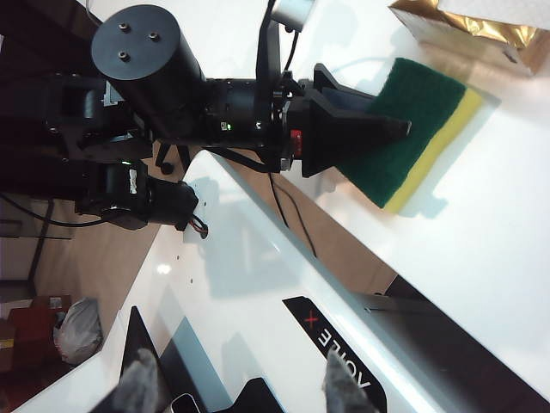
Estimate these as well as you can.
What's the depth of the sponge seen at x=422, y=129 in this frame? Roughly is fine.
About 281 millimeters.
Range to the pack seen at x=464, y=25? Roughly is fine.
238 millimeters or so.
Quick one: depth of pixel x=75, y=98? Roughly is fine.
Its depth is about 275 millimeters.
Tell me how far into the scene pixel x=60, y=289 sits, measured from the camera. Roughly is fine.
It's roughly 3648 millimeters from the lens.
How much farther from the viewer is pixel x=24, y=224 than pixel x=355, y=167? Roughly is fine.
The gap is 3310 millimeters.
